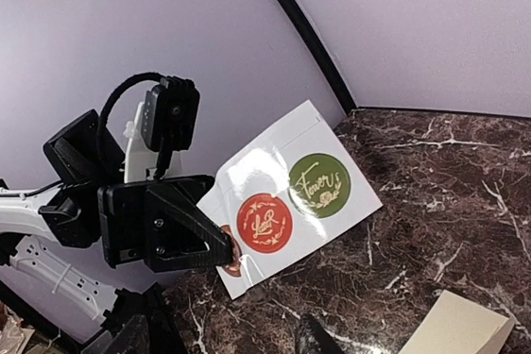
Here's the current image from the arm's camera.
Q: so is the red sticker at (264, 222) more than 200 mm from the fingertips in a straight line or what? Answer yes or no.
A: No.
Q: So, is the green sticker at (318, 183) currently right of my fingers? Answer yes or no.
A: Yes.
